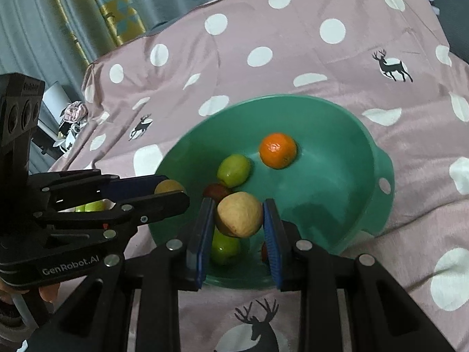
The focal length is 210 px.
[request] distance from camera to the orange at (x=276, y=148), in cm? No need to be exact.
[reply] 24
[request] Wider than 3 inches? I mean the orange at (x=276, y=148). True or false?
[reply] False
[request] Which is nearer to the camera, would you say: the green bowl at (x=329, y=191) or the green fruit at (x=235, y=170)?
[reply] green bowl
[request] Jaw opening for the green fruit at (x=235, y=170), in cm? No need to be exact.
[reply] 4
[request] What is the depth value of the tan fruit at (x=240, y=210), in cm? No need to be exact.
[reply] 11
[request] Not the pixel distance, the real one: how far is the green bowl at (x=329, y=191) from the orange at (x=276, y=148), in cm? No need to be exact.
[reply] 8
